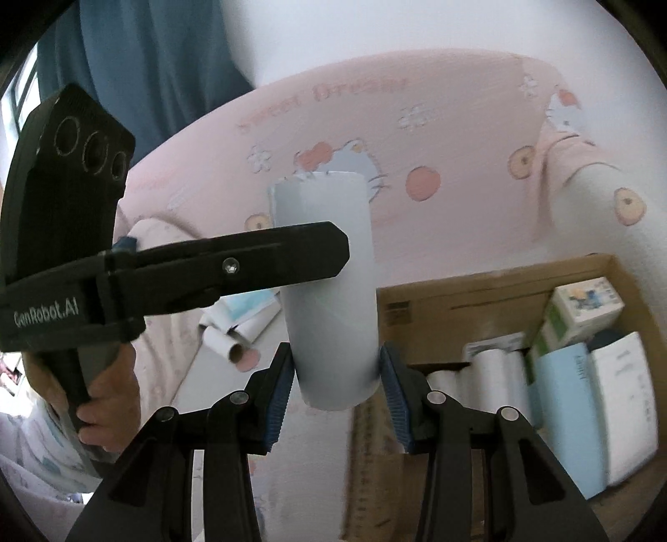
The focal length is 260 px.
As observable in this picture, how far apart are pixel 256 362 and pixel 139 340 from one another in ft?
0.859

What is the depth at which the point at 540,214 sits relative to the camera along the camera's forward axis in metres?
0.361

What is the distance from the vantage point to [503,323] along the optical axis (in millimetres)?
244

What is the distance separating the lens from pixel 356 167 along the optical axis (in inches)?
18.25

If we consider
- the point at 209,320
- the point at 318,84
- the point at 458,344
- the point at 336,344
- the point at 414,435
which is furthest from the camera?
the point at 209,320

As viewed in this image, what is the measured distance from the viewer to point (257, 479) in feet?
0.897

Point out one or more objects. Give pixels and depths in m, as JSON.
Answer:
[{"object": "tube", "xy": [329, 300], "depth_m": 0.095}, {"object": "pink cartoon-print sheet", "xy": [417, 125], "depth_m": 0.398}]

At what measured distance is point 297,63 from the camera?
0.403m

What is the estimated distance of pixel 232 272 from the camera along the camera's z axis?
2.73 inches

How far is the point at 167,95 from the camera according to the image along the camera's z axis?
433mm

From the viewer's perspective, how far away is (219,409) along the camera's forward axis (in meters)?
0.069

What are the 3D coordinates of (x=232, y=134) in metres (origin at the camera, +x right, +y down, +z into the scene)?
(-0.216, -0.309, 0.449)

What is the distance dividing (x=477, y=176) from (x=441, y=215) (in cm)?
11.2

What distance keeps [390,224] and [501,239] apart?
232mm

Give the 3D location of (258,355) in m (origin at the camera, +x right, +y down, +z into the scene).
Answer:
(-0.140, 0.135, 0.443)

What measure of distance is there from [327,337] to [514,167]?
1.700 feet

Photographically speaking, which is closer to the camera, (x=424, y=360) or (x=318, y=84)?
(x=424, y=360)

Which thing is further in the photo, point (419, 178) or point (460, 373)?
point (419, 178)
